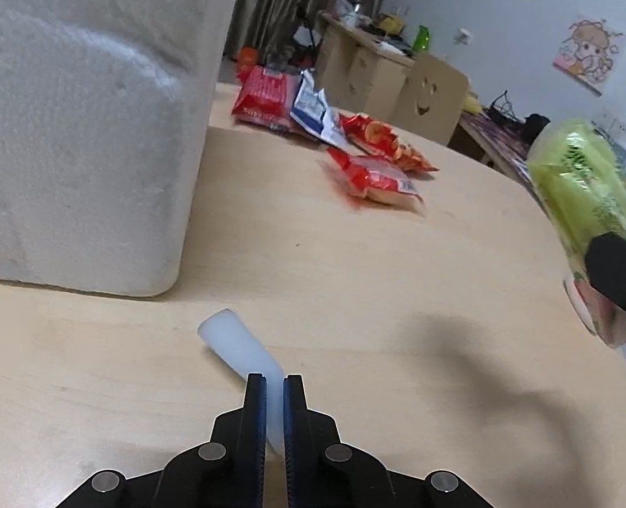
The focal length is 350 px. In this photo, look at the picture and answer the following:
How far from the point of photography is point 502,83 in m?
1.293

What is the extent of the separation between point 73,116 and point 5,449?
126 mm

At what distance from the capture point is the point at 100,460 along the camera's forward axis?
0.092m

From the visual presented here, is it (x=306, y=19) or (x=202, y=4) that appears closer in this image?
(x=202, y=4)

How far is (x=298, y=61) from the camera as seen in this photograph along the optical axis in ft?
8.210

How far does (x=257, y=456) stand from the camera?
0.073 m

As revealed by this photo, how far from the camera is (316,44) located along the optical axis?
238.8 cm

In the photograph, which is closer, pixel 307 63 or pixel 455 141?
pixel 455 141

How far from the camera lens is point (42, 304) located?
0.124 m

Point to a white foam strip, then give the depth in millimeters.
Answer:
[239, 348], 129 millimeters

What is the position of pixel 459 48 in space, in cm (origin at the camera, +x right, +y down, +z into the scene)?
(86.3, -119.2, 159.1)

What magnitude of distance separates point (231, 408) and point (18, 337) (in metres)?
0.104

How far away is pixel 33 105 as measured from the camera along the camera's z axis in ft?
0.234

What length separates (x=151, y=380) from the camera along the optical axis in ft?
0.404

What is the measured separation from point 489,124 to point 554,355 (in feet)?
2.666

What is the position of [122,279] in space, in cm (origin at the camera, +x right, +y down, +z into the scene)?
(-8.3, 0.9, 13.5)

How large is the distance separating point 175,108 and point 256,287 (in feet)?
0.352

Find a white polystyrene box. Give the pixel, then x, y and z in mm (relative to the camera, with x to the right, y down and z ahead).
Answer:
(47, 119), at (-78, -45, 76)

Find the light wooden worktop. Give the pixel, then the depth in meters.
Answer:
(47, 381), 0.103 meters
